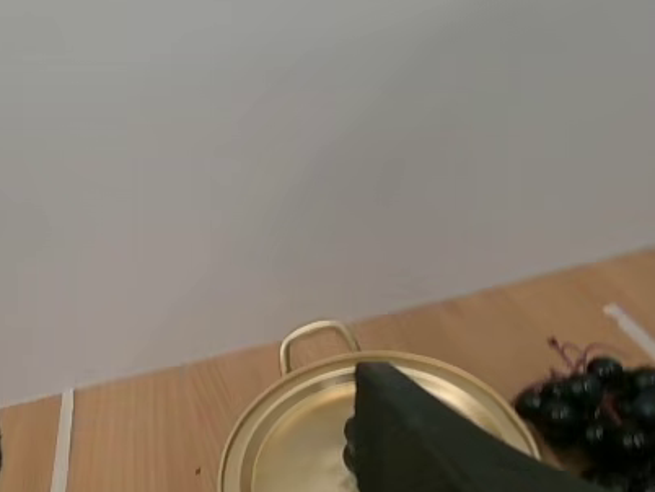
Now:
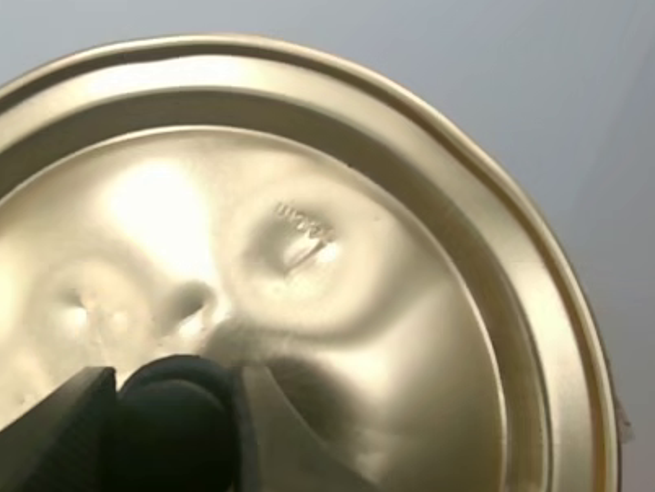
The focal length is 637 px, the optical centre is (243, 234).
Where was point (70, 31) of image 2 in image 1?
out of view
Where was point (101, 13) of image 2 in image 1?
out of view
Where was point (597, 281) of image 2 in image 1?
out of view
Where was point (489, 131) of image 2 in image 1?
out of view
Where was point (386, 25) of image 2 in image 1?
out of view
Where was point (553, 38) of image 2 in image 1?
out of view
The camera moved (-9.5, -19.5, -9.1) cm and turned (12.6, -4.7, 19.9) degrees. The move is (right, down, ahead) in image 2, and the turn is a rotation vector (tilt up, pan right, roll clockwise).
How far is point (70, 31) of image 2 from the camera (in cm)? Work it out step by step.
Match in image 1: out of view, so can't triangulate
Estimated depth ≈ 40.6 cm
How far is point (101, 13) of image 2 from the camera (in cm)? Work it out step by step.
Match in image 1: out of view, so can't triangulate
Estimated depth ≈ 40.6 cm
